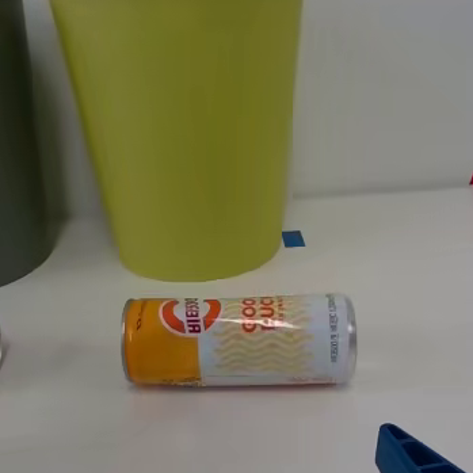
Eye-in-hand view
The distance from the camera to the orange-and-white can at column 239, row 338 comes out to 0.299 m.
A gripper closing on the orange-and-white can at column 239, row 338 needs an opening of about 0.052 m.
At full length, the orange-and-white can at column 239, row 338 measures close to 0.131 m.
